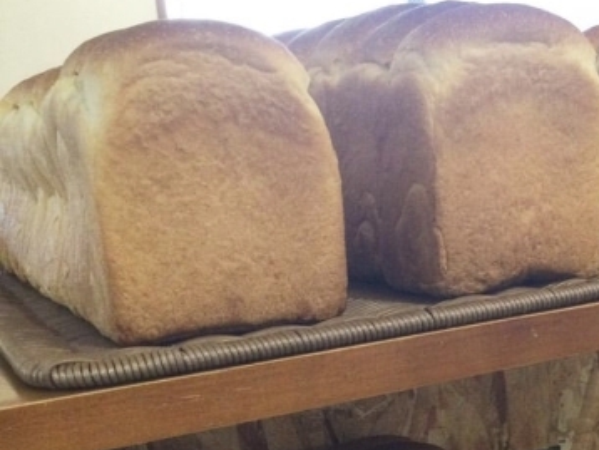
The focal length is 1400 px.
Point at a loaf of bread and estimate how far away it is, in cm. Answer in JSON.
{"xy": [465, 143], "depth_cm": 76.2}
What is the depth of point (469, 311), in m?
0.732
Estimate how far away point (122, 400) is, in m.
0.649
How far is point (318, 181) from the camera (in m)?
0.720
